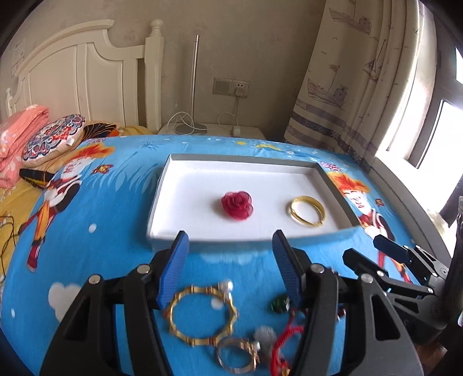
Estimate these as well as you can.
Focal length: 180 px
> Estimate how far from the lens the red rose ornament is.
Approximately 24cm.
> What's the depth of the pearl in this frame?
Approximately 16cm.
> Teleop here, how wide is the red rose ornament so I can set the jaws?
Approximately 4cm.
> Could you check which is nearer to the camera, the blue cartoon bedspread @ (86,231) or the small green stone?
The small green stone.
